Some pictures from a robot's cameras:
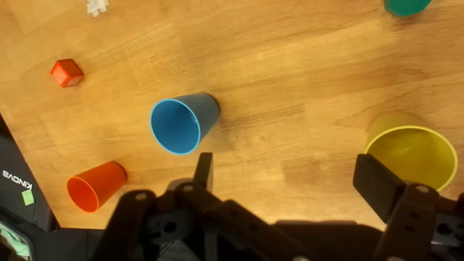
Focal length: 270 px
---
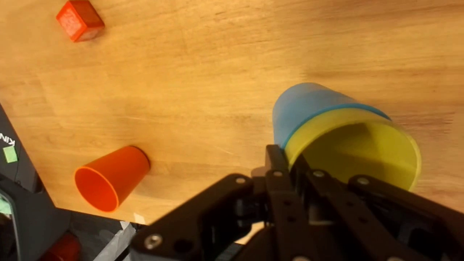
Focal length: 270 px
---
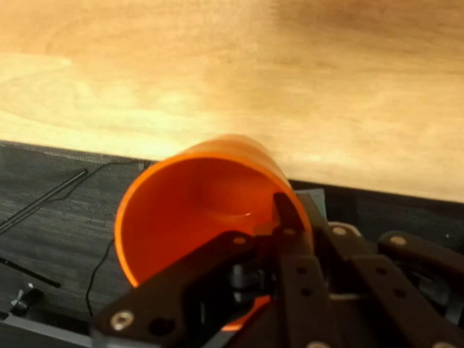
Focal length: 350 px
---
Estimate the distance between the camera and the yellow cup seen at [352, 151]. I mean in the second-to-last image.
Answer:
18.8 cm
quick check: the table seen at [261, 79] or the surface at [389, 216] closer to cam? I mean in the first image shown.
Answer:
The surface at [389, 216]
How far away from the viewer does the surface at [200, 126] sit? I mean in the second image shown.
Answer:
35.5 cm
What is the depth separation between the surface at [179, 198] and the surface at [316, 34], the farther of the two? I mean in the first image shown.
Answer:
20.9 cm
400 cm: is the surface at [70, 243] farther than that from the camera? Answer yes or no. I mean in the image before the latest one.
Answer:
No
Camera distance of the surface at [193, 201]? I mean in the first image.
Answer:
10.6 cm
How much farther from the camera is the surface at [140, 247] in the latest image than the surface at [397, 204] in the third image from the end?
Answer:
6.5 cm
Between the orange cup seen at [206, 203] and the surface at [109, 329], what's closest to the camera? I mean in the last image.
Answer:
The surface at [109, 329]
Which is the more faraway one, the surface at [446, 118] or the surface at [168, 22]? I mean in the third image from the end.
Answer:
The surface at [168, 22]
